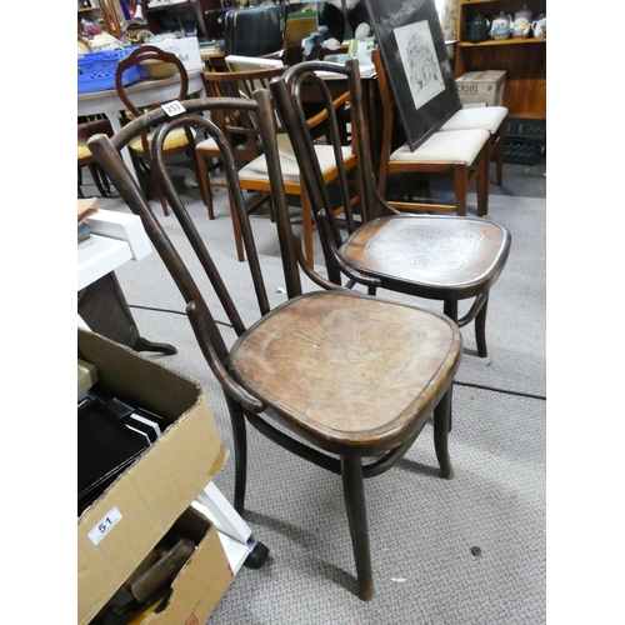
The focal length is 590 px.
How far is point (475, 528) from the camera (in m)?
1.839
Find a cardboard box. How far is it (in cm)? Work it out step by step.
Position in the image: (183, 51)
Edges: (150, 43), (203, 63)
Size in the image = √((203 - 150)² + (63 - 43)²) = 57 px
Physical size ≈ 35.9 cm
Distance from the camera = focal length × physical size / size in the image = 590 × 35.9 / 57 = 371.6 cm
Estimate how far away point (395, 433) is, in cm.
144.6
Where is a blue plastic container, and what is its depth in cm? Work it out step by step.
Position in the image: (104, 70)
Edges: (78, 74), (139, 66)
Size in the image = √((139 - 78)² + (74 - 66)²) = 62 px
Physical size ≈ 36.8 cm
Distance from the camera = focal length × physical size / size in the image = 590 × 36.8 / 62 = 350.2 cm
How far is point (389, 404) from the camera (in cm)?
149.8
